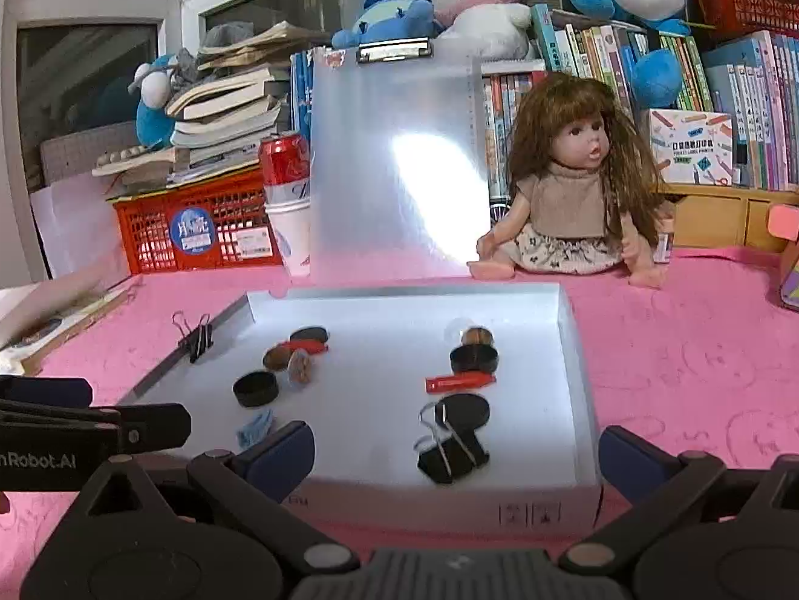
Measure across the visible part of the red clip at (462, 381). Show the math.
True size ≈ 4.7 cm
Opposite edges: (425, 386), (494, 378)
Size in pixels = sqrt((494 - 425)^2 + (386 - 378)^2) = 69 px
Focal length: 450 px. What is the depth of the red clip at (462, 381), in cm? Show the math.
Depth = focal length * true size / size in pixels = 450 * 4.7 / 69 = 30.7 cm
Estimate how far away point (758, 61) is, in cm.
43.9
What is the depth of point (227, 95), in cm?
52.4
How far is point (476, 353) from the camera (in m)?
0.32
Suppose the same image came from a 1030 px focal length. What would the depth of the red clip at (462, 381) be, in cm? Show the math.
Depth = focal length * true size / size in pixels = 1030 * 4.7 / 69 = 70.2 cm
